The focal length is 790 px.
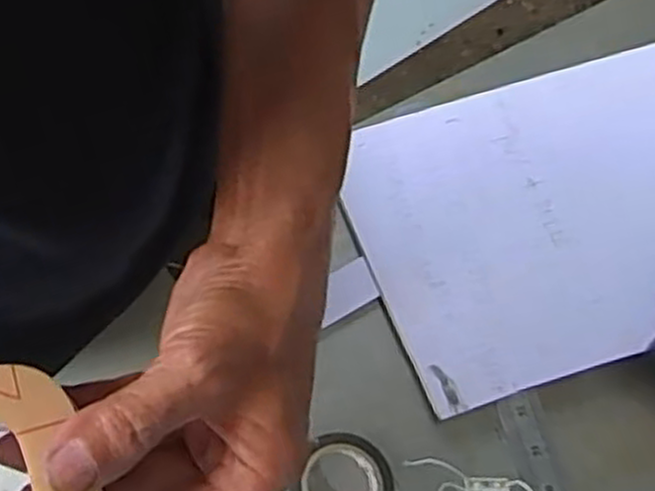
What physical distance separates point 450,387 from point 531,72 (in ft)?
0.809

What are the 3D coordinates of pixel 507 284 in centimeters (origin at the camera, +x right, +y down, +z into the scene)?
(11.2, 2.6, 54.0)

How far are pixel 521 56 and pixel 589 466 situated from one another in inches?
11.62

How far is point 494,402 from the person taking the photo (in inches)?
20.24

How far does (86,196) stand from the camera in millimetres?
305

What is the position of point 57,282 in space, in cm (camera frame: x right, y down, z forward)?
(-11.5, 1.5, 32.3)

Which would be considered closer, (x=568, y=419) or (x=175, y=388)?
(x=175, y=388)

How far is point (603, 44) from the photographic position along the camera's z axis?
2.091 ft

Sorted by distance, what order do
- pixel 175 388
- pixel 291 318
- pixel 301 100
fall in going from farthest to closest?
pixel 301 100 → pixel 291 318 → pixel 175 388

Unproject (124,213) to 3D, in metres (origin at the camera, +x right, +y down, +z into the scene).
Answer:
(-0.088, -0.014, 0.334)

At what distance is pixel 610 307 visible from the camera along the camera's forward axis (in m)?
0.541

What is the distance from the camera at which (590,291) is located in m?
0.544

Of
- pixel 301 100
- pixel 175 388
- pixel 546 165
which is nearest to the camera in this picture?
pixel 175 388

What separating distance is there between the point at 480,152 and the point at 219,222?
0.999ft

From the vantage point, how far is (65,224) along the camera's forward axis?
303 mm

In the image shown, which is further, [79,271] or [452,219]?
[452,219]

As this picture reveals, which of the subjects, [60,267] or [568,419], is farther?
[568,419]

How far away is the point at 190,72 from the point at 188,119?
0.81 inches

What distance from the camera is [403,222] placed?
1.791ft

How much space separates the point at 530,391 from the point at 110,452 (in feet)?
1.118

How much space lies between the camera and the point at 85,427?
0.249 meters

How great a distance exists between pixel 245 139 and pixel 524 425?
0.296m

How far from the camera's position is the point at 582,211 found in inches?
22.35
